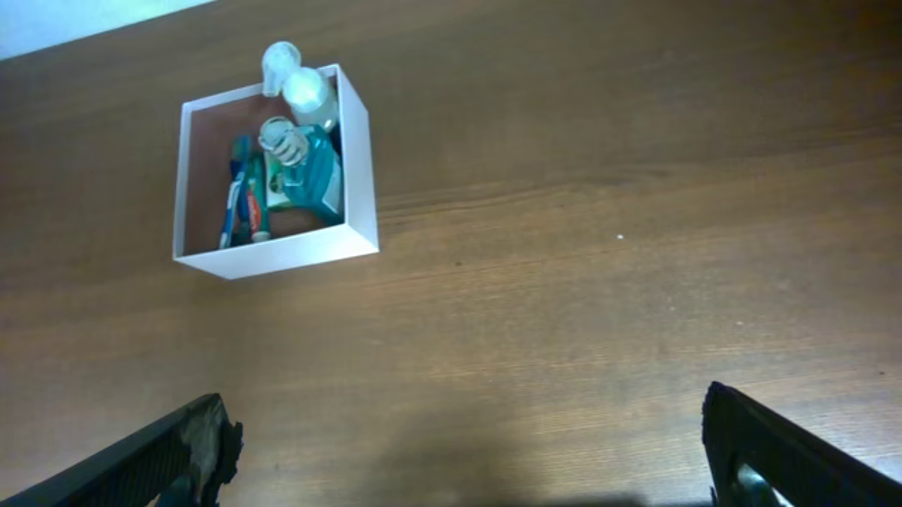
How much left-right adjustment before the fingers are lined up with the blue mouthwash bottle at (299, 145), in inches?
5.0 in to the left.

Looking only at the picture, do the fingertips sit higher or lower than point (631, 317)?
Lower.

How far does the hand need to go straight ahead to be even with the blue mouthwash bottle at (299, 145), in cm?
32.0 cm.

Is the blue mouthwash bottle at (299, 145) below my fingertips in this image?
No.

